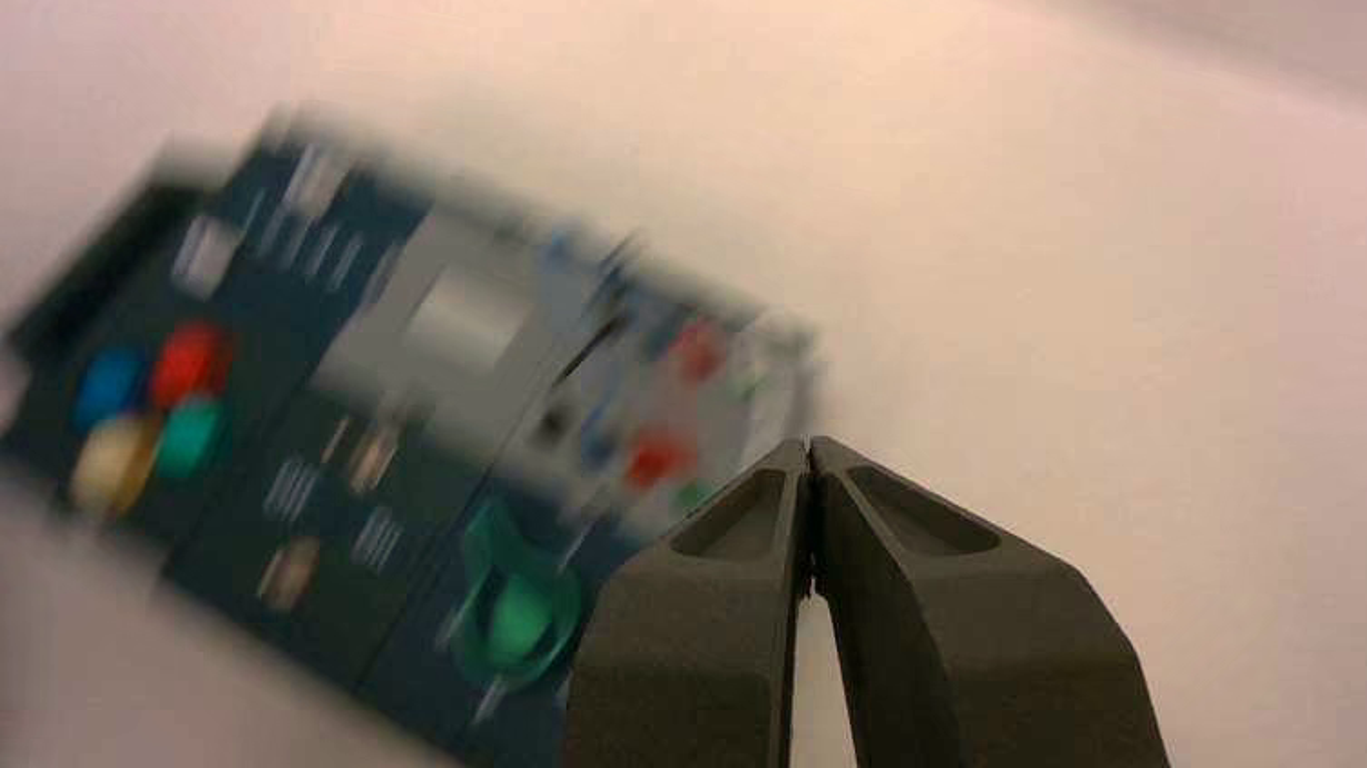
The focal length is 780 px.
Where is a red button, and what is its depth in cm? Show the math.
Pixel: (195, 354)
Edges: (160, 359), (226, 377)
Size in the image = √((226 − 160)² + (377 − 359)²) = 68 px
Actual size ≈ 2.9 cm
Depth = focal length × actual size ÷ size in the image = 780 × 2.9 ÷ 68 = 33.3 cm
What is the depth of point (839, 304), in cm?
45.1
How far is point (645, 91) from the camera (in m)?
0.512
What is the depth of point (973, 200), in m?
0.477
